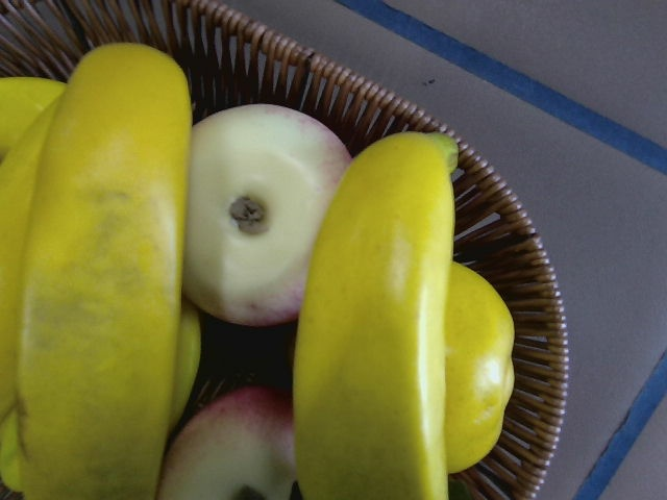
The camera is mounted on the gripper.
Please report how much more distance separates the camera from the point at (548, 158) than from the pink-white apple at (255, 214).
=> 6.8 cm
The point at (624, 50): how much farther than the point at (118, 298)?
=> 9.7 cm
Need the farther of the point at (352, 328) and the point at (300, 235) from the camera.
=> the point at (300, 235)
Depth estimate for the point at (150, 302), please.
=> 12.0 cm
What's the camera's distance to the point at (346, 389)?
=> 11.6 cm
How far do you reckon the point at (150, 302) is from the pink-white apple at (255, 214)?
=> 4.5 cm
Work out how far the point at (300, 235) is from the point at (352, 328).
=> 4.5 cm
